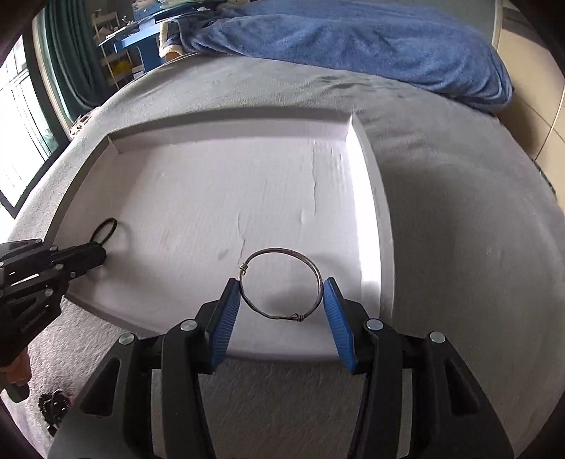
Input: Now find how far the white tray seen at (197, 148) is from the grey bedcover seen at (459, 229). A rough figure will do. Answer in a sentence.
Output: In the real scene, the grey bedcover seen at (459, 229) and the white tray seen at (197, 148) are separated by 30 cm, point to point.
Input: How far is the white tray seen at (197, 148) from me, looking through this camera? A rough figure will do. Answer in a sentence.
Output: The image puts the white tray seen at (197, 148) at a depth of 23 cm.
Input: Tell me: the grey bedcover seen at (459, 229) or point (308, 346), which is nearer the camera? Answer in a sentence.
Output: Of the grey bedcover seen at (459, 229) and point (308, 346), the lower depth value goes to point (308, 346).
